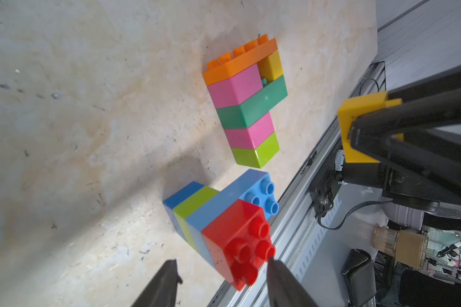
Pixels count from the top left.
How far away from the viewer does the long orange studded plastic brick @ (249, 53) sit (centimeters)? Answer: I'd say 13.7 centimeters.
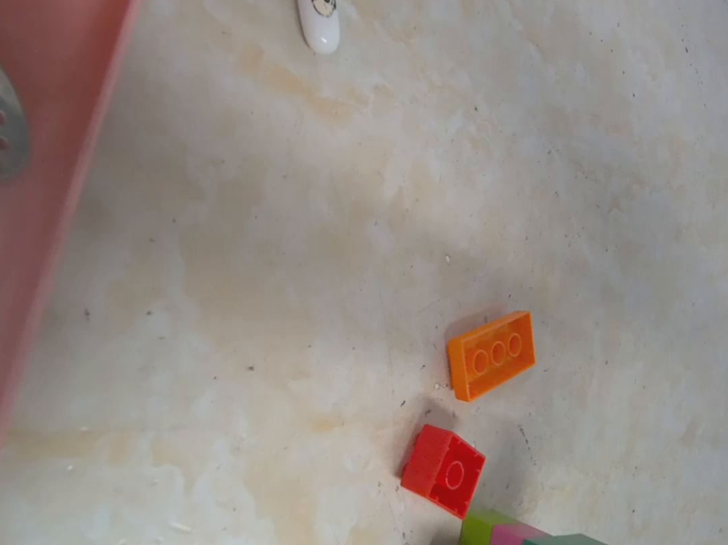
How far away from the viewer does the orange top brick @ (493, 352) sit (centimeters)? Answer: I'd say 25.8 centimeters.
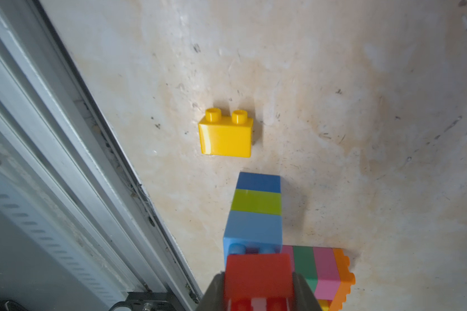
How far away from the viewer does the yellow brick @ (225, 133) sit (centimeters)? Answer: I'd say 11.4 centimeters.
